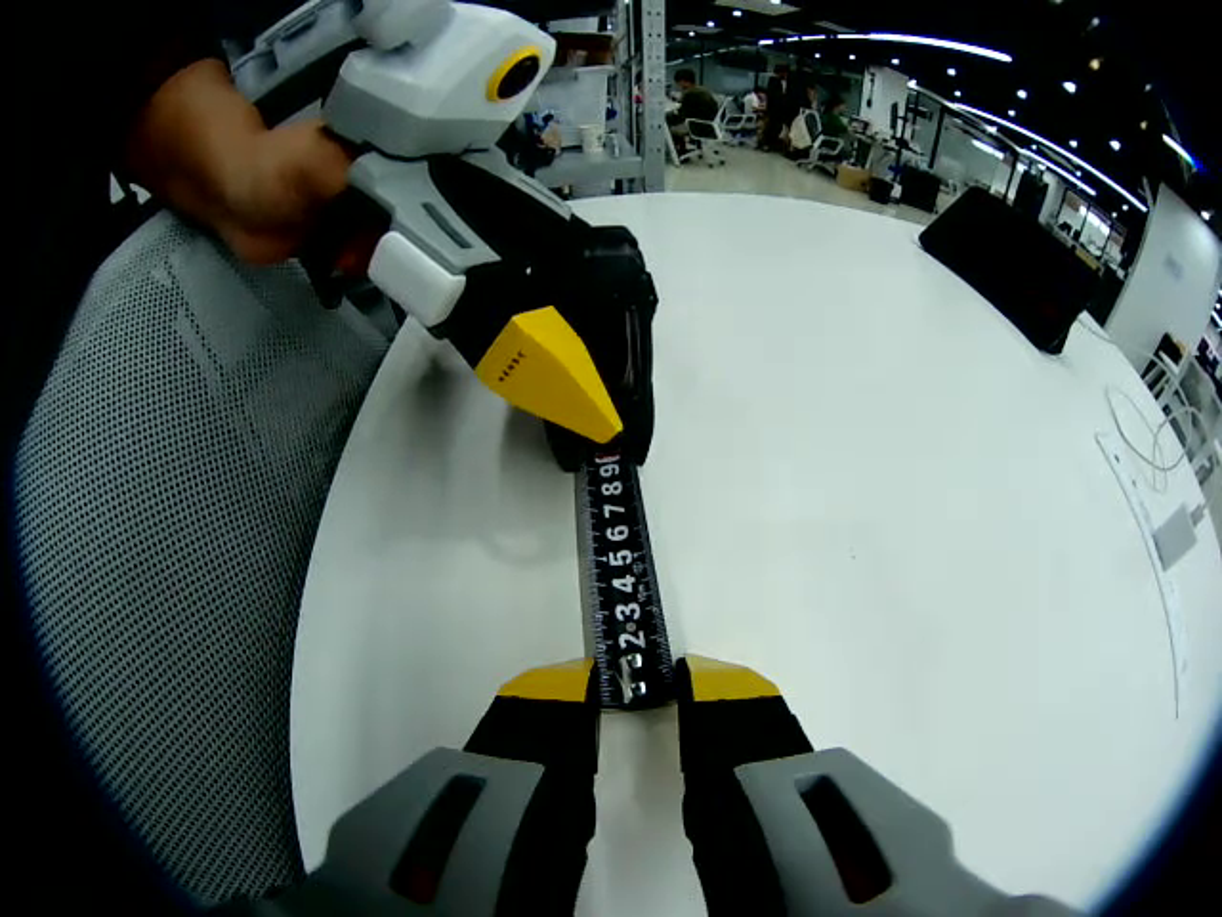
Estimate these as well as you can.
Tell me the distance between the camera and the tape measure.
12.6 cm
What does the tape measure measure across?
2.5 cm
